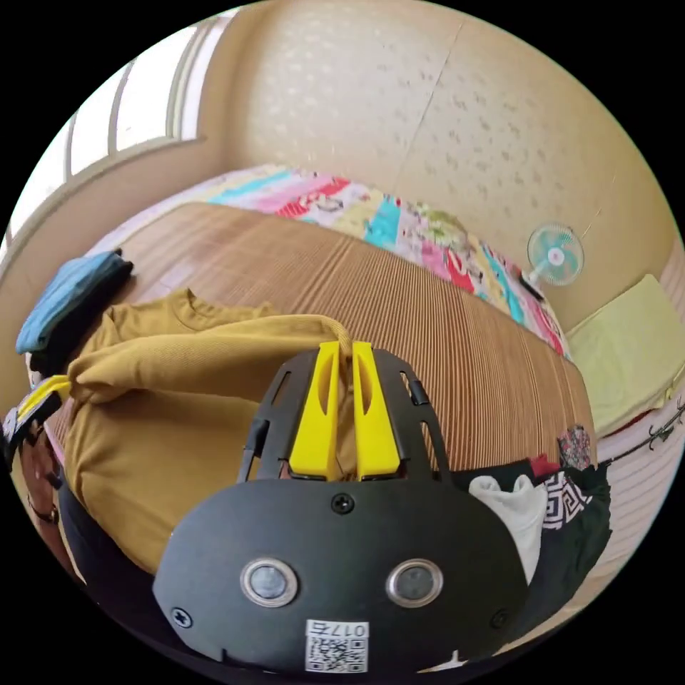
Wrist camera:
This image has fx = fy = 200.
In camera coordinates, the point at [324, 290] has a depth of 38.2 cm.
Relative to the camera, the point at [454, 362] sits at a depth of 36.5 cm.
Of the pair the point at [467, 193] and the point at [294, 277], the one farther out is the point at [467, 193].
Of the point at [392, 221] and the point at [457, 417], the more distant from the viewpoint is the point at [392, 221].
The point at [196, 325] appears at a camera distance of 26.2 cm.
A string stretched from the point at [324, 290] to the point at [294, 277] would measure 6.8 cm.
